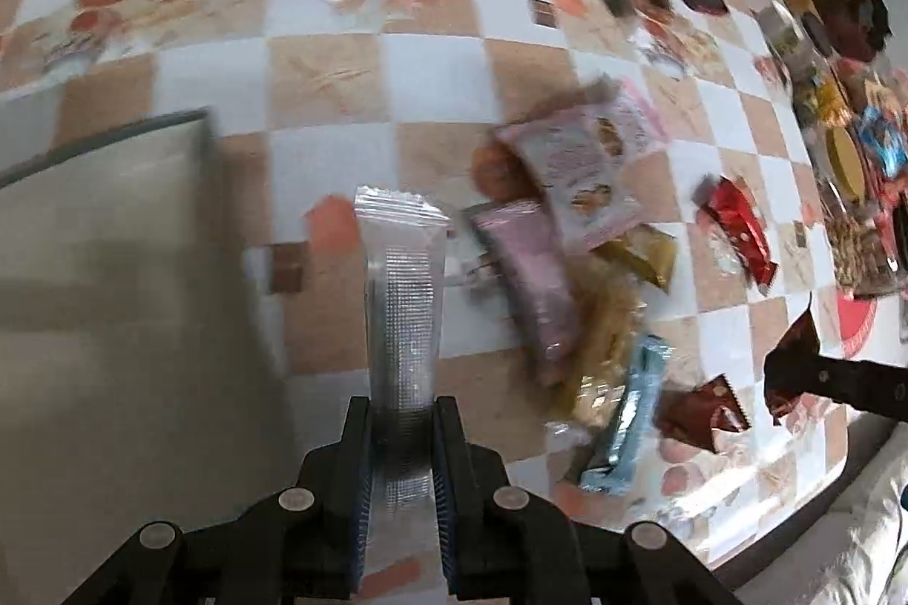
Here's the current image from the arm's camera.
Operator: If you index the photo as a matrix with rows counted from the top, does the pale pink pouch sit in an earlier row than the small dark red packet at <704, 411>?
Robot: Yes.
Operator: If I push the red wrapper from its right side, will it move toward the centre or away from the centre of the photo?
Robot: Toward the centre.
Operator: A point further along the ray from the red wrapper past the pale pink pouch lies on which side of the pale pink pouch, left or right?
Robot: Left.
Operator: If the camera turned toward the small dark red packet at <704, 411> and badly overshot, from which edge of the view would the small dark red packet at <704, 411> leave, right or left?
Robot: Left.
